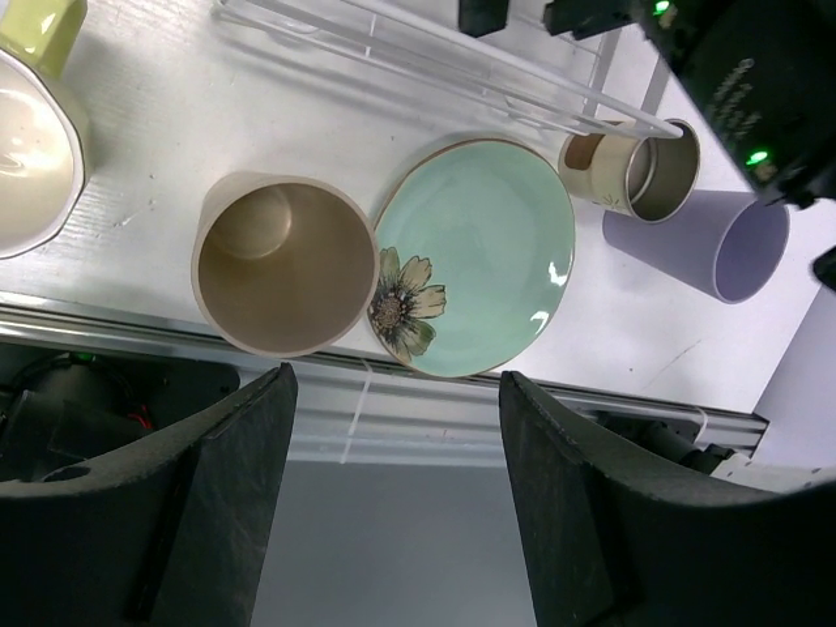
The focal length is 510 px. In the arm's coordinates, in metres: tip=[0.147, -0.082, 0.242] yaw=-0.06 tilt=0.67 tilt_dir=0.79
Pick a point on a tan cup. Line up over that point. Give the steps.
Tan cup: pixel (281, 268)
Spot straight below the gripper: (248, 223)
Error right in the picture ≈ 0.014 m
Error up in the picture ≈ -0.025 m
Picture right, in the arm's axes = (cos(yaw), sin(yaw)) = (cos(-0.06), sin(-0.06)) = (0.998, -0.060)
Picture up, in the arm's axes = (-sin(yaw), cos(yaw)) = (0.060, 0.998)
Move = error right × picture right + error up × picture up = 0.014 × (0.998, -0.060) + (-0.025) × (0.060, 0.998) = (0.012, -0.026) m
Target = tip + move = (0.147, -0.082) + (0.012, -0.026) = (0.159, -0.108) m
Length of the move = √(0.012² + (-0.026)²) = 0.029 m
Lined up before moving (within 0.02 m)? 0.029 ≥ 0.02, so no
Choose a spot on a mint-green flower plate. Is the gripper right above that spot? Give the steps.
Mint-green flower plate: pixel (483, 250)
Spot straight below the gripper: (248, 223)
Error right in the picture ≈ 0.186 m
Error up in the picture ≈ -0.038 m
Picture right, in the arm's axes = (cos(yaw), sin(yaw)) = (cos(-0.06), sin(-0.06)) = (0.998, -0.060)
Picture up, in the arm's axes = (-sin(yaw), cos(yaw)) = (0.060, 0.998)
Move = error right × picture right + error up × picture up = 0.186 × (0.998, -0.060) + (-0.038) × (0.060, 0.998) = (0.183, -0.049) m
Target = tip + move = (0.147, -0.082) + (0.183, -0.049) = (0.330, -0.131) m
Length of the move = √(0.183² + (-0.049)²) = 0.189 m
Lined up (within 0.02 m)? 0.189 ≥ 0.02, so no
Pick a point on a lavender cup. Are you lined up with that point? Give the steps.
Lavender cup: pixel (738, 242)
Spot straight below the gripper: (248, 223)
Error right in the picture ≈ 0.386 m
Error up in the picture ≈ -0.032 m
Picture right, in the arm's axes = (cos(yaw), sin(yaw)) = (cos(-0.06), sin(-0.06)) = (0.998, -0.060)
Picture up, in the arm's axes = (-sin(yaw), cos(yaw)) = (0.060, 0.998)
Move = error right × picture right + error up × picture up = 0.386 × (0.998, -0.060) + (-0.032) × (0.060, 0.998) = (0.383, -0.055) m
Target = tip + move = (0.147, -0.082) + (0.383, -0.055) = (0.530, -0.137) m
Length of the move = √(0.383² + (-0.055)²) = 0.387 m
Lined up (within 0.02 m)? 0.387 ≥ 0.02, so no
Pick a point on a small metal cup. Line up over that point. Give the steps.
Small metal cup: pixel (648, 171)
Spot straight below the gripper: (248, 223)
Error right in the picture ≈ 0.326 m
Error up in the picture ≈ 0.023 m
Picture right, in the arm's axes = (cos(yaw), sin(yaw)) = (cos(-0.06), sin(-0.06)) = (0.998, -0.060)
Picture up, in the arm's axes = (-sin(yaw), cos(yaw)) = (0.060, 0.998)
Move = error right × picture right + error up × picture up = 0.326 × (0.998, -0.060) + 0.023 × (0.060, 0.998) = (0.327, 0.003) m
Target = tip + move = (0.147, -0.082) + (0.327, 0.003) = (0.474, -0.079) m
Length of the move = √(0.327² + 0.003²) = 0.327 m
Lined up before moving (within 0.02 m)? 0.327 ≥ 0.02, so no
